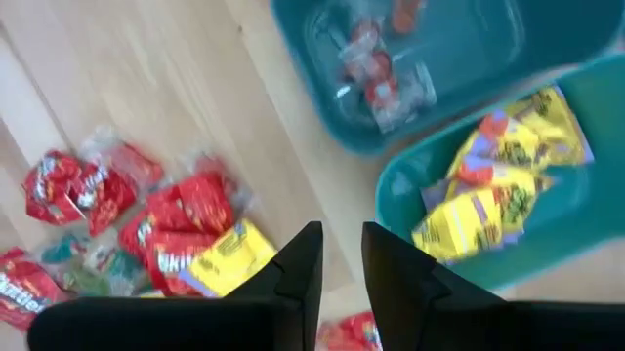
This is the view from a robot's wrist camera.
(1) From where the camera stands, is the point at (x=380, y=279) or the point at (x=102, y=139) closer?
Solution: The point at (x=380, y=279).
(2) What's the distance from my viewpoint to the point at (x=182, y=229) in centimeters?
Solution: 28.0 centimeters.
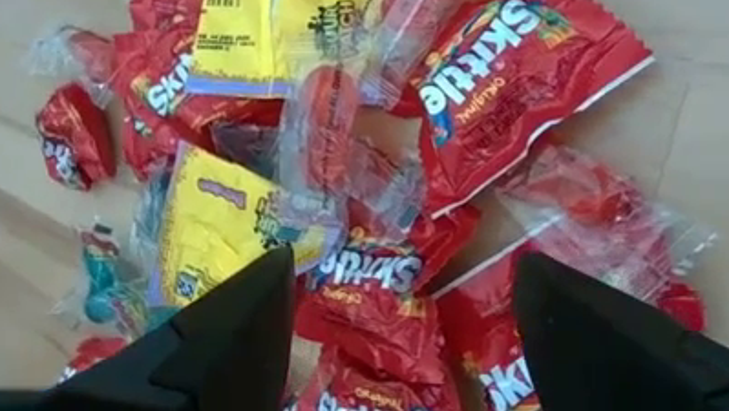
(3) From where the camera stands, is the point at (x=81, y=17) or the point at (x=638, y=189) closer?
Solution: The point at (x=638, y=189).
(4) What's the distance from my viewpoint to the point at (x=633, y=351) in centimeters?
Solution: 7.1 centimeters.
